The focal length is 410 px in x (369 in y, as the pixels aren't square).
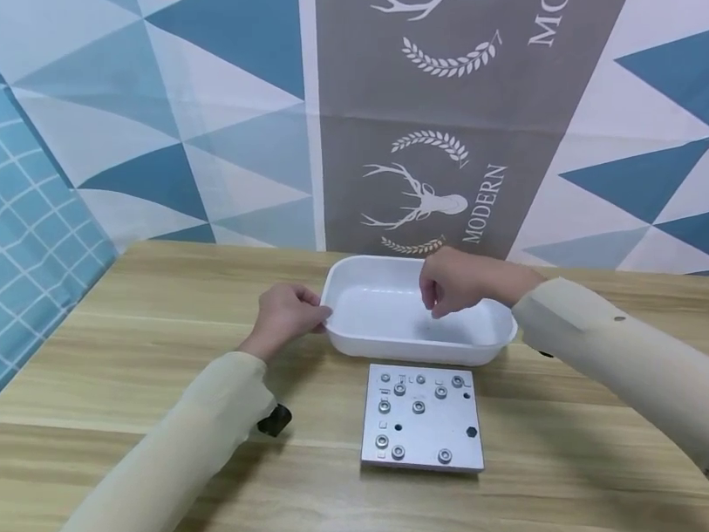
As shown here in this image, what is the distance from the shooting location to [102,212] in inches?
25.00

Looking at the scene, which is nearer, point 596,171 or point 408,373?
point 408,373

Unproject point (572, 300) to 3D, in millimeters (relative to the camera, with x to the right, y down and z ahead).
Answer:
(180, 32, 325)

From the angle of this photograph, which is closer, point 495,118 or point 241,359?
point 241,359

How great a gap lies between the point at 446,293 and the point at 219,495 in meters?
0.311

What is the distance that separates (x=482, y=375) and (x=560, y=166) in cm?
31.6

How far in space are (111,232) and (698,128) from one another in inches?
32.51

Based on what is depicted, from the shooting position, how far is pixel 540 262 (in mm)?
646

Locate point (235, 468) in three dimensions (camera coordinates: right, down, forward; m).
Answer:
(-0.120, 0.228, 0.406)

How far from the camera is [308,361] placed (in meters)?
0.511

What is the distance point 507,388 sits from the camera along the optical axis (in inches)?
18.86

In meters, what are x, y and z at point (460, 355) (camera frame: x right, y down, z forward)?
(0.133, 0.124, 0.493)

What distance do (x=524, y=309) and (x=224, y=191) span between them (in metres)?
0.464

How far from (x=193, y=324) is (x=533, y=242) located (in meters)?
0.516

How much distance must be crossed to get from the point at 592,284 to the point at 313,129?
49.4 centimetres

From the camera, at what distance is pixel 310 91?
486 millimetres

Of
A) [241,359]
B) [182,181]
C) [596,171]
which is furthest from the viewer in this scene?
[182,181]

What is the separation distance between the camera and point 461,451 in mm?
381

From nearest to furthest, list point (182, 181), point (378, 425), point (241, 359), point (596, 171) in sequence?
point (241, 359)
point (378, 425)
point (596, 171)
point (182, 181)

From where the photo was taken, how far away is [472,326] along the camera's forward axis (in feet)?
1.787

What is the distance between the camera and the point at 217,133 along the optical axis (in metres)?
0.553

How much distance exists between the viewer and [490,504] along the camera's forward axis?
38.0cm

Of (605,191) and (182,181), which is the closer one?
(605,191)
